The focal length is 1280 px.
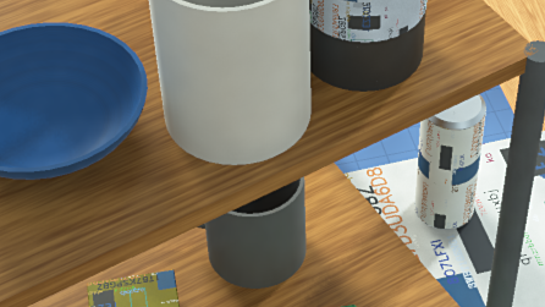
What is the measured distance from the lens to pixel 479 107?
3.401 ft

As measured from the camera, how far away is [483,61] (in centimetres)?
78.5

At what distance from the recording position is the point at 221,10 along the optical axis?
650 mm

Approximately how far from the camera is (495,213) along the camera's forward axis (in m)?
1.13

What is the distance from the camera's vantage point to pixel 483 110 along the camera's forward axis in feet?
3.40

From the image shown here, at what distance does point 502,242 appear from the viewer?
0.92m

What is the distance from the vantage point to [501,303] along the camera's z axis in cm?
96.5

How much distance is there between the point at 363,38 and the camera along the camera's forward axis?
0.74m
